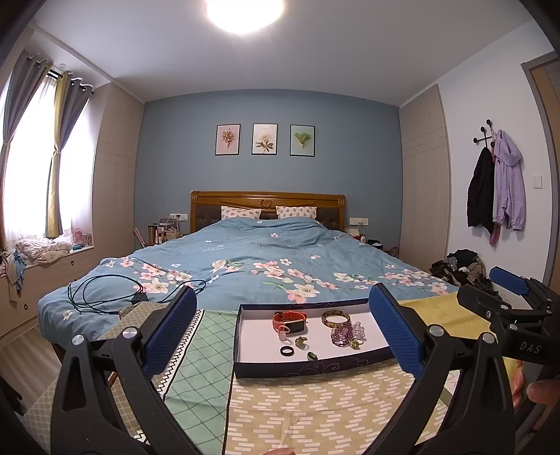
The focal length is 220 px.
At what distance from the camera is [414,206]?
7.576 ft

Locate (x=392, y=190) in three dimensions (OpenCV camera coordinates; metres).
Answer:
(1.463, -0.467, 2.579)

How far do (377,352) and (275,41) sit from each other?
2.21 metres

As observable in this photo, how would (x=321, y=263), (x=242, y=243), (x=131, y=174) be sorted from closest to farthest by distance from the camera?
(x=321, y=263) < (x=242, y=243) < (x=131, y=174)

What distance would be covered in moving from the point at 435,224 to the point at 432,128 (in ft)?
3.60

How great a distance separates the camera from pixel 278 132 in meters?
2.46

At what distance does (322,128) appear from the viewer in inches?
97.42

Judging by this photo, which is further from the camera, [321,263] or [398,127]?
[398,127]

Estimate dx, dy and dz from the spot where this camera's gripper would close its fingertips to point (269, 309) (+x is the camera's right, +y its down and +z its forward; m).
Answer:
(-0.027, 0.145, 0.305)

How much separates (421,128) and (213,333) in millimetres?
2829

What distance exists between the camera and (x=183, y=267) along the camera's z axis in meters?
1.04

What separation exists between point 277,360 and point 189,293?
0.27 m

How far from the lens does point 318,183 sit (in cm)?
254.0

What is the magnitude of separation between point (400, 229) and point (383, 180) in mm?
704

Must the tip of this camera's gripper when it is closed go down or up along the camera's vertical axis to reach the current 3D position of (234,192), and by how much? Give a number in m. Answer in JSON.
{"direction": "up", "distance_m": 0.421}

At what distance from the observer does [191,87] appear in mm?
2200

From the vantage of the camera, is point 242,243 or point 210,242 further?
point 210,242

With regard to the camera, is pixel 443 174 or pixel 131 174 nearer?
pixel 443 174

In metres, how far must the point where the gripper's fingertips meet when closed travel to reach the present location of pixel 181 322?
0.07

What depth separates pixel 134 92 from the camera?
195.6cm

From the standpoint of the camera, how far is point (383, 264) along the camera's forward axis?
1.18m

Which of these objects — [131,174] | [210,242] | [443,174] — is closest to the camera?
[210,242]

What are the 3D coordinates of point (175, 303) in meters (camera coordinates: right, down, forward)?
(-0.051, 0.037, 0.089)

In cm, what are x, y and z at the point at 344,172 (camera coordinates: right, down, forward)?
(76.3, -65.4, 253.6)

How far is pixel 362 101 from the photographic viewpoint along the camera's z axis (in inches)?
96.42

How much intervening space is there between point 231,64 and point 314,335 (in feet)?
8.15

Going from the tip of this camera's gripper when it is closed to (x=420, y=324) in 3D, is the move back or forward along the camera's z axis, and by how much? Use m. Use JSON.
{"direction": "back", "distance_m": 0.061}
